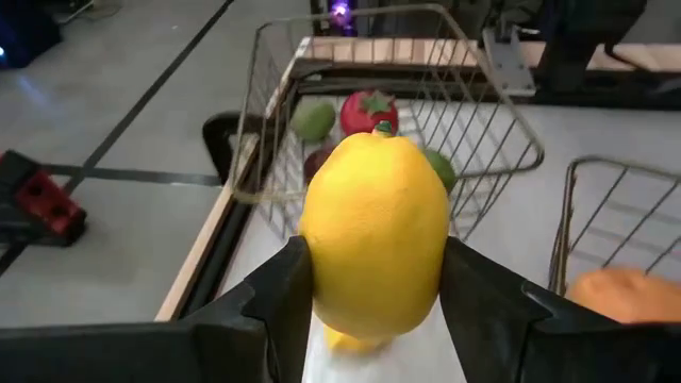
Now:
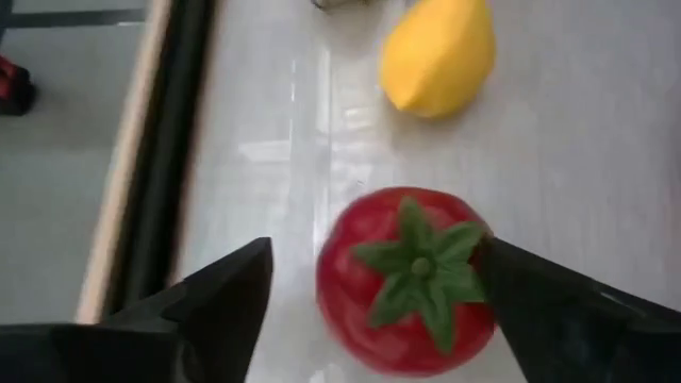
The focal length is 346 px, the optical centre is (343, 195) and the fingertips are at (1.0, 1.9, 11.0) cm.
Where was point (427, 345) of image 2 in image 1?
out of view
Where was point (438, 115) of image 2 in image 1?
[367, 347]
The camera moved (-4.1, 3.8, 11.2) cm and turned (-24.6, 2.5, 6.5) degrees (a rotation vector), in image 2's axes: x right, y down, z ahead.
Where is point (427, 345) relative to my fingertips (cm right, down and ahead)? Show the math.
Match in image 1: out of view, so can't triangulate
Depth ≈ 9.9 cm
Right of the camera = (x - centre x) × depth / focal length = (427 - 343) × 9.9 / 346 = 2.4 cm
Down from the camera = (y - centre y) × depth / focal length = (345 - 195) × 9.9 / 346 = 4.3 cm
From the fingertips = (right, down, depth) - fingertips = (2.4, 4.3, 9.9) - (1.0, 1.9, 11.0) = (1.4, 2.4, -1.1) cm
Is that point where the fingertips would close? no
